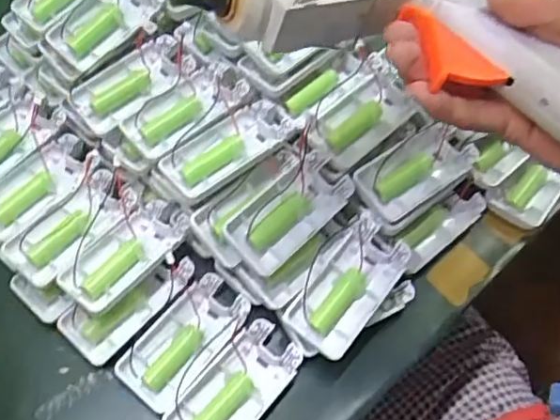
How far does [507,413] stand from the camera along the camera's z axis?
0.58m

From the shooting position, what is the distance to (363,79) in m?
0.45

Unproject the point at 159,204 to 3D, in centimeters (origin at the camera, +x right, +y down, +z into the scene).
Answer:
(-8.9, -0.4, 42.9)

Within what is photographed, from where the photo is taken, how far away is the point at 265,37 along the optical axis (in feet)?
0.85

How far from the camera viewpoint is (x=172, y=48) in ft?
1.48

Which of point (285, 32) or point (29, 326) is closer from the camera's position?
point (285, 32)

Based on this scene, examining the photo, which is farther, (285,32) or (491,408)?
(491,408)

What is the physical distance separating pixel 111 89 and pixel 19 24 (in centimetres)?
10.2

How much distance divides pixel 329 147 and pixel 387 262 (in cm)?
9.1

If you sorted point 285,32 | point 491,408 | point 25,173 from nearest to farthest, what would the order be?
point 285,32 → point 25,173 → point 491,408

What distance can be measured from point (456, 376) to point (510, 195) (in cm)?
22.0

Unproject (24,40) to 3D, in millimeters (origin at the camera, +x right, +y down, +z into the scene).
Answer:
(-205, -136, 460)

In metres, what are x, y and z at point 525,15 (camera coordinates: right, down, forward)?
(0.111, -0.088, 0.278)

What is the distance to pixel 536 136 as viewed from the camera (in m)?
0.30

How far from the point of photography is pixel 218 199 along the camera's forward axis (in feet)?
1.32

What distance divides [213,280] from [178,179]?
7.5 cm

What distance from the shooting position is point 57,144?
1.450 ft

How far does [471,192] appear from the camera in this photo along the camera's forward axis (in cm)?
46.8

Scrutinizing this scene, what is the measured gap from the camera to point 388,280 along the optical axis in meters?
0.41

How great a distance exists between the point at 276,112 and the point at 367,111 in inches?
2.63

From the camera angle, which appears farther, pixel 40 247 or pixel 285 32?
pixel 40 247

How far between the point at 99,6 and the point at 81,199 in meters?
0.15

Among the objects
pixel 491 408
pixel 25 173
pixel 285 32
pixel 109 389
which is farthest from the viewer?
pixel 491 408
